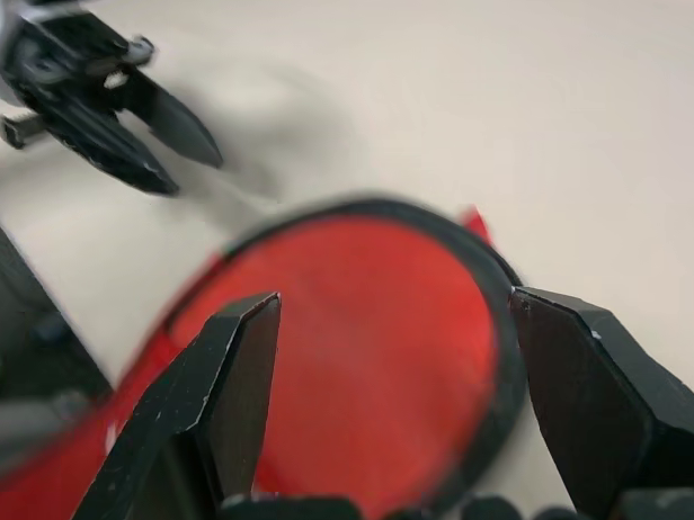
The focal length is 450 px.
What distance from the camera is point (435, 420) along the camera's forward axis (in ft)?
0.641

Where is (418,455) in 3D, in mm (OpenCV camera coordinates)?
(30, 82, 187)

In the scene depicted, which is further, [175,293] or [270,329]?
[175,293]

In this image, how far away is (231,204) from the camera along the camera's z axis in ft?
0.989

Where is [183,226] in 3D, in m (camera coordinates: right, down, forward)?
(-0.109, -0.022, 0.295)

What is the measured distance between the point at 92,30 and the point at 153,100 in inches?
1.72

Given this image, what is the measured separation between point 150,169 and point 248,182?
93mm

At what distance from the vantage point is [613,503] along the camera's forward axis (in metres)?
0.065

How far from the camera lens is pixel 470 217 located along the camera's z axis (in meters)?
0.272

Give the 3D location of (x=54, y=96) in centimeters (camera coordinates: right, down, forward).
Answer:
(-14.9, -8.4, 22.2)

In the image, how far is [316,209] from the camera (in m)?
0.288

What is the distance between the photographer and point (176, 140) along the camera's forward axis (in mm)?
261

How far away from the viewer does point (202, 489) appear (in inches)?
2.43

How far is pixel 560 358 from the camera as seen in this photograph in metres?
0.080

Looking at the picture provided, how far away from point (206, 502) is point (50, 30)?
0.825 feet

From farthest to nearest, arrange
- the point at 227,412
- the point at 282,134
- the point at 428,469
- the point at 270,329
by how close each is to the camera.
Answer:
the point at 282,134, the point at 428,469, the point at 270,329, the point at 227,412

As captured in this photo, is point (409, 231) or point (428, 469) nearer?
point (428, 469)

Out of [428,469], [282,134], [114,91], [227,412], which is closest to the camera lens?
[227,412]

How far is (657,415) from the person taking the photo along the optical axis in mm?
59

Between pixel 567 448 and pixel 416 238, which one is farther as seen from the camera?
pixel 416 238

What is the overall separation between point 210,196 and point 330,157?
8.9 centimetres

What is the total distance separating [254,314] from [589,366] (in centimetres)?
5.8

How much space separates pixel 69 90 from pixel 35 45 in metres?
0.026
